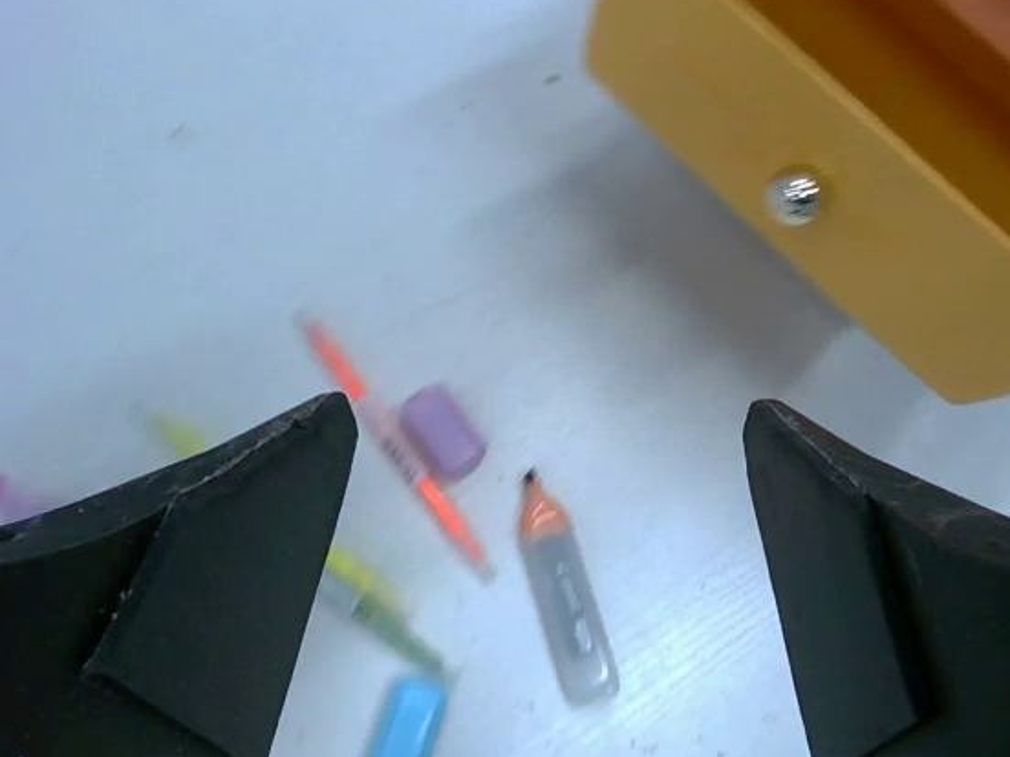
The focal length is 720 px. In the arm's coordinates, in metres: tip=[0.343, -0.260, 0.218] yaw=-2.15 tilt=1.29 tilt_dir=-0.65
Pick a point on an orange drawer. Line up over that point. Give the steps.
Orange drawer: pixel (981, 233)
Where the gripper would land: (456, 532)
Offset right in the image ~ 0.148 m
Offset up in the image ~ 0.077 m
Image right, in the arm's axes = (cos(yaw), sin(yaw)) = (cos(-2.15), sin(-2.15)) = (-0.547, -0.837)
Image up, in the arm's axes = (-sin(yaw), cos(yaw)) = (0.837, -0.547)
Move = offset right * image right + offset up * image up = 0.148 * (-0.547, -0.837) + 0.077 * (0.837, -0.547) = (-0.017, -0.166) m
Target = tip + move = (0.343, -0.260) + (-0.017, -0.166) = (0.326, -0.426) m
Distance to move = sqrt((-0.017)**2 + (-0.166)**2) = 0.167 m
Lined up before moving (within 0.02 m)? 0.167 >= 0.02, so no
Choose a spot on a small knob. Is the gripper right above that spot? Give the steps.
Small knob: pixel (795, 192)
Where the gripper would land: (456, 532)
Offset right in the image ~ 0.100 m
Offset up in the image ~ 0.104 m
Image right, in the arm's axes = (cos(yaw), sin(yaw)) = (cos(-2.15), sin(-2.15)) = (-0.547, -0.837)
Image up, in the arm's axes = (-sin(yaw), cos(yaw)) = (0.837, -0.547)
Move = offset right * image right + offset up * image up = 0.100 * (-0.547, -0.837) + 0.104 * (0.837, -0.547) = (0.032, -0.141) m
Target = tip + move = (0.343, -0.260) + (0.032, -0.141) = (0.375, -0.401) m
Distance to move = sqrt(0.032**2 + (-0.141)**2) = 0.145 m
Lined up (within 0.02 m)? 0.145 >= 0.02, so no
